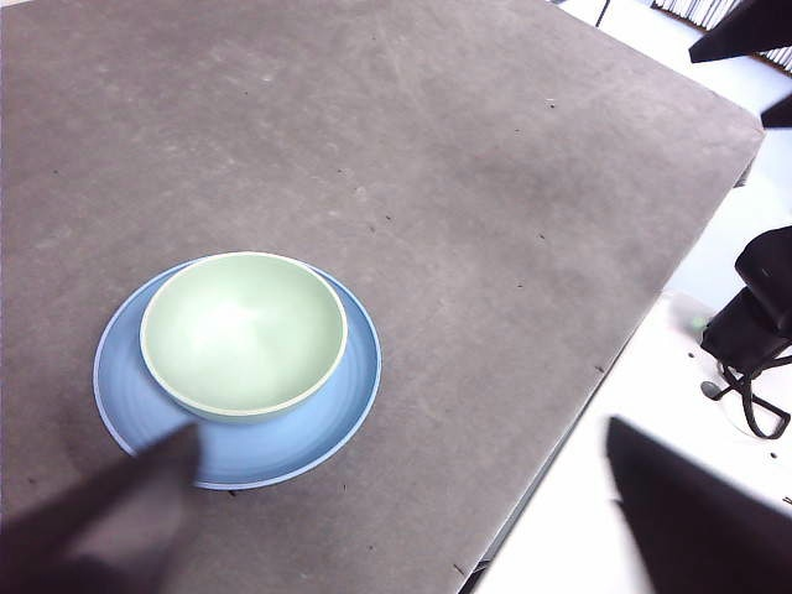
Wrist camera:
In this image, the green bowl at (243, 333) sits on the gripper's left.
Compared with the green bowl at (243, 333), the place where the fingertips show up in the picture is lower.
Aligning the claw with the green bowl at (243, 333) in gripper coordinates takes 13.2 centimetres left and 11.4 centimetres down.
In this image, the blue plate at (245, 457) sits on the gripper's left.
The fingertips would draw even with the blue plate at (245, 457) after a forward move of 21.8 centimetres.
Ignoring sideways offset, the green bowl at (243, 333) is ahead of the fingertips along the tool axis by 30.9 centimetres.
